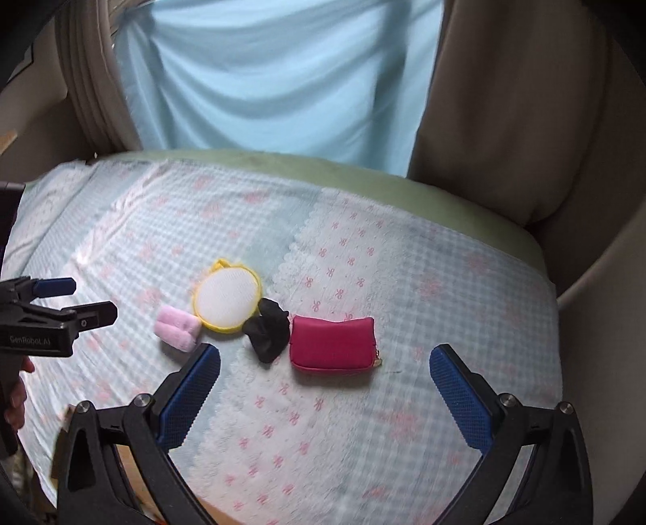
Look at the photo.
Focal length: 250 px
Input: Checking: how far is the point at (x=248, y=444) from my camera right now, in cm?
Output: 23.6 cm
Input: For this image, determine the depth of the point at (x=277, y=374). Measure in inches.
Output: 11.3 in
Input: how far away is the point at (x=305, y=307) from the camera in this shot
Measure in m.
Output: 0.335 m
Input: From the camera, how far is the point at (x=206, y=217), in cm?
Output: 43.2 cm
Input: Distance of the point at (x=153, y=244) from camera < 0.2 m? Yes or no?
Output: No
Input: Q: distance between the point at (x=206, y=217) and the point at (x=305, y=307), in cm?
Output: 27.2 cm
